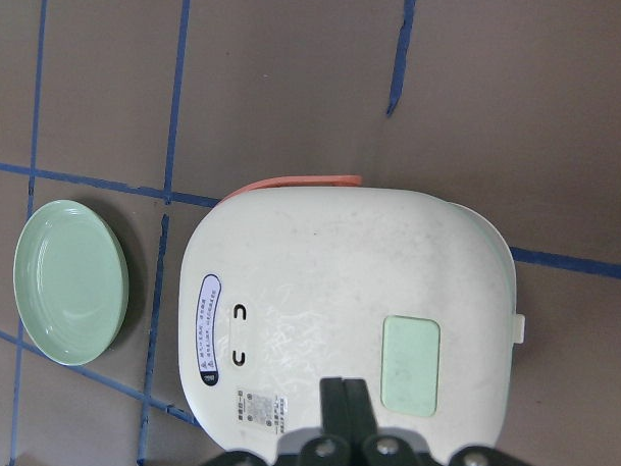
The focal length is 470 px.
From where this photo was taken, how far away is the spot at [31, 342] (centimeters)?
64.1 centimeters

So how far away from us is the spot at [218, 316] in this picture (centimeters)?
26.2 centimeters

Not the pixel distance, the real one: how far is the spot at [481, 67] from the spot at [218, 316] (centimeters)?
27.6 centimeters

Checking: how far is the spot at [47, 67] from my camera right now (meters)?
0.601 meters

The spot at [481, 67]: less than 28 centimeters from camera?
nope

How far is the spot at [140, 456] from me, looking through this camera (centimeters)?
55.3 centimeters

